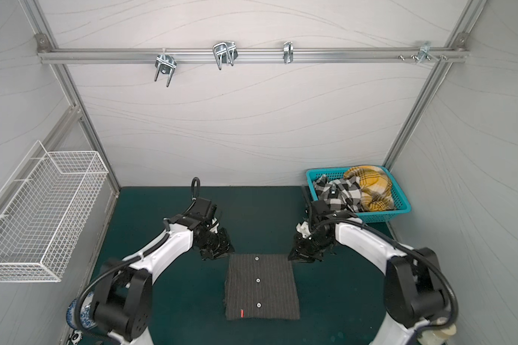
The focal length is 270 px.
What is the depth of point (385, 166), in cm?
117.7
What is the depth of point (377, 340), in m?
0.633
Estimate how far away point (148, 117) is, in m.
1.022
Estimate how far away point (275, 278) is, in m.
0.925
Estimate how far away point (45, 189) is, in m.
0.771
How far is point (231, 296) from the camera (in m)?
0.883
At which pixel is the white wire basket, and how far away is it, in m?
(32, 230), 0.697 m
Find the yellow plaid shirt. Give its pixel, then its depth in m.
(375, 184), 1.084 m
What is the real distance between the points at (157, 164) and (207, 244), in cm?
55.7
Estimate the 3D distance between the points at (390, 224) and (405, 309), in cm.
78.1
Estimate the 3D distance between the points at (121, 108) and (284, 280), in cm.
83.4
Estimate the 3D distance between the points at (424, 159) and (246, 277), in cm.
74.8
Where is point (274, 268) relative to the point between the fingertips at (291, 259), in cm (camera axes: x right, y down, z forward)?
-5.0, 3.6, 4.0
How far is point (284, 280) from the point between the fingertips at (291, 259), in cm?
7.3
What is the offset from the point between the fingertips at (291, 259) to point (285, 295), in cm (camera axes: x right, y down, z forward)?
-2.5, 10.9, -3.5
